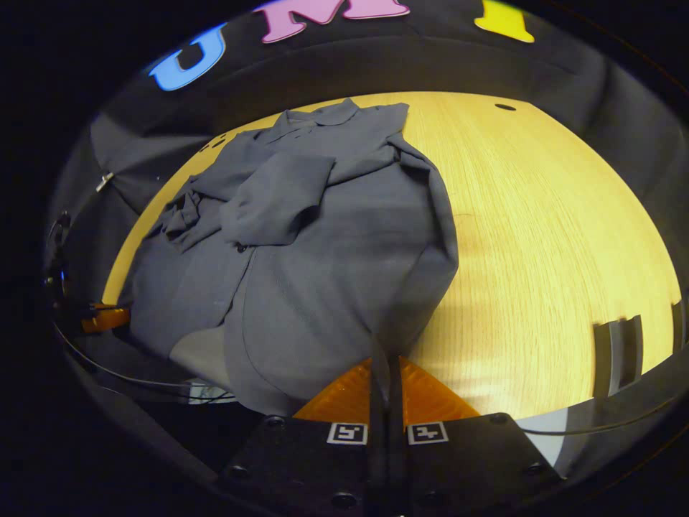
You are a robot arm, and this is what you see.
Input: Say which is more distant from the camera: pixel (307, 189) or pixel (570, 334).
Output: Pixel (307, 189)
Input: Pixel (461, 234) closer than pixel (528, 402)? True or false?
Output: False
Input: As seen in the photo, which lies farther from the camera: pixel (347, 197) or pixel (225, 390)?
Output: Pixel (347, 197)
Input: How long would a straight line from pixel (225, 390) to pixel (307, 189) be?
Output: 222 mm
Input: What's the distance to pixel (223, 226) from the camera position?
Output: 216 mm
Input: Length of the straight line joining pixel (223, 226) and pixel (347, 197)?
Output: 133 mm
